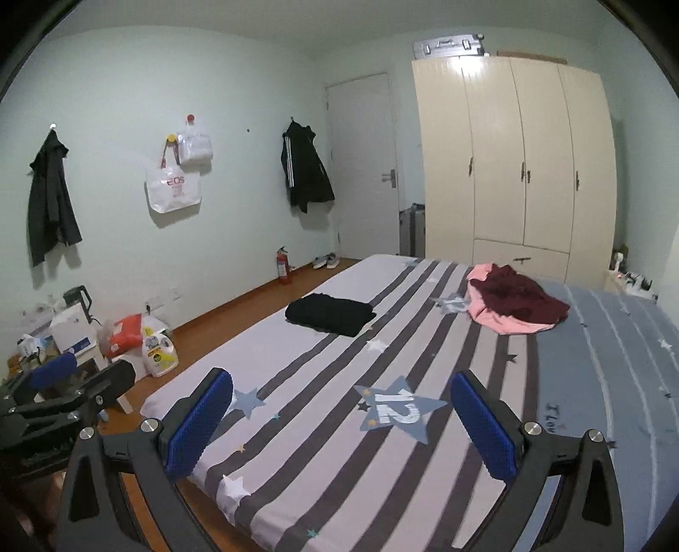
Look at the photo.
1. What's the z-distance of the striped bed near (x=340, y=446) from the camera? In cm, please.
It's 46.2 cm away.
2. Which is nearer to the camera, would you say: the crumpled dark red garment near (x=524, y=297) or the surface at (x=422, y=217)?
The crumpled dark red garment near (x=524, y=297).
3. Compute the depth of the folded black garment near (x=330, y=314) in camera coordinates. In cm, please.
Approximately 93.0 cm.
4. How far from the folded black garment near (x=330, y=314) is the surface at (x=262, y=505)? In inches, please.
It comes to 26.5 in.
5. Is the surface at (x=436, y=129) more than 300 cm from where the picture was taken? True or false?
false
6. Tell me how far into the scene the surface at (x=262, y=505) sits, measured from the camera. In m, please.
0.333 m or so.
